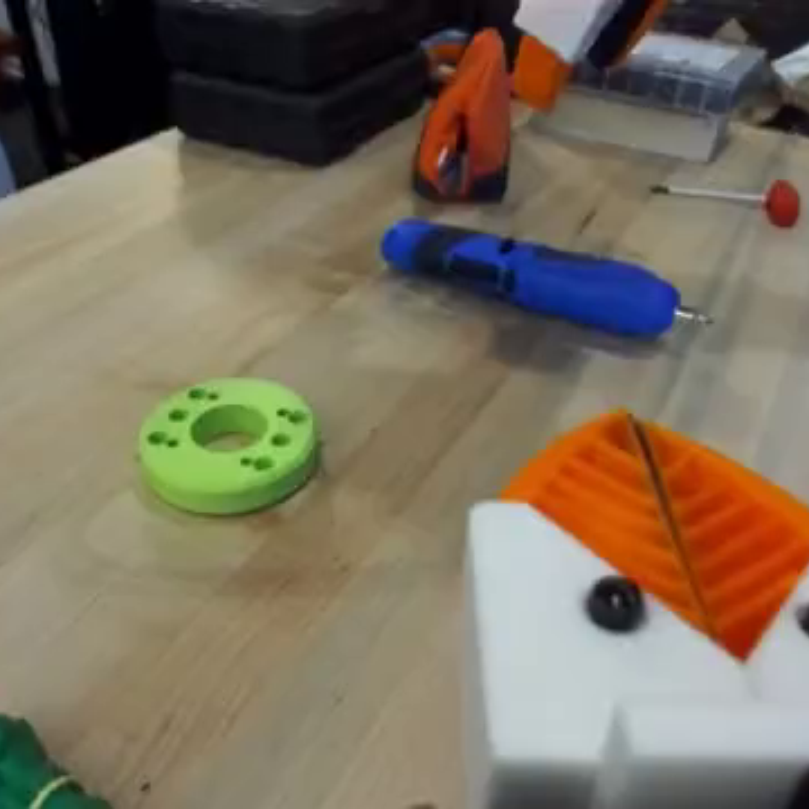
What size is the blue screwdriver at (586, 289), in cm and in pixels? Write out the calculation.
Actual span ~ 22.9 cm
Endpoints: (383, 238), (710, 320)
Span in the image = sqrt((710 - 383)**2 + (320 - 238)**2) = 337 px
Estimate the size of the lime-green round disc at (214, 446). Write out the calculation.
Actual span ~ 8.6 cm
Endpoints: (140, 446), (317, 446)
Span in the image = 317 - 140 = 177 px
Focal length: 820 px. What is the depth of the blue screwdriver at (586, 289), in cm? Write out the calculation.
Depth = focal length * actual span / span in the image = 820 * 22.9 / 337 = 55.7 cm
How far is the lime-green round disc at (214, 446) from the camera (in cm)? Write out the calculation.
Depth = focal length * actual span / span in the image = 820 * 8.6 / 177 = 39.8 cm
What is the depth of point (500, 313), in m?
0.554
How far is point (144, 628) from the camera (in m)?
0.339
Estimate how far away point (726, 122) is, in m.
0.808
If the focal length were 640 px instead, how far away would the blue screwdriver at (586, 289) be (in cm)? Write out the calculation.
Depth = focal length * actual span / span in the image = 640 * 22.9 / 337 = 43.5 cm
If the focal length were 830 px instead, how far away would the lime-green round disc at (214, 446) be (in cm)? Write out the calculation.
Depth = focal length * actual span / span in the image = 830 * 8.6 / 177 = 40.3 cm
